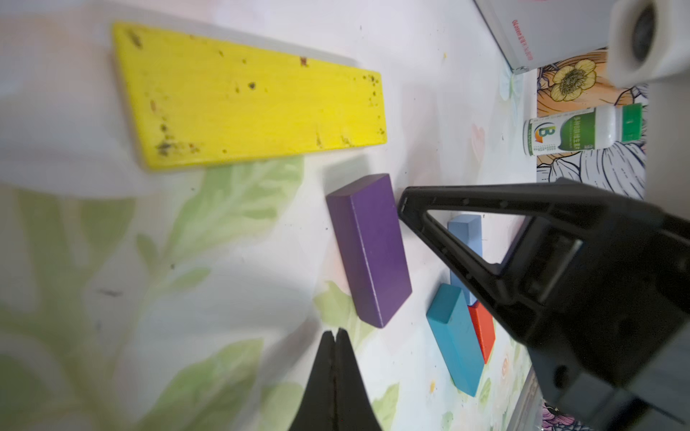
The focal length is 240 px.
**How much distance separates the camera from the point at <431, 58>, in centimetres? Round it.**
about 17 centimetres

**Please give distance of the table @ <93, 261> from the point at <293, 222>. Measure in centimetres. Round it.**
about 6 centimetres

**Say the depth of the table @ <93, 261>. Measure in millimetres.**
about 58 millimetres

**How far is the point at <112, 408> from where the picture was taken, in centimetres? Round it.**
about 6 centimetres

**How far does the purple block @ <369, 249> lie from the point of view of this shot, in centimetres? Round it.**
about 10 centimetres

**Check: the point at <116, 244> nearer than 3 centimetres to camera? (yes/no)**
no

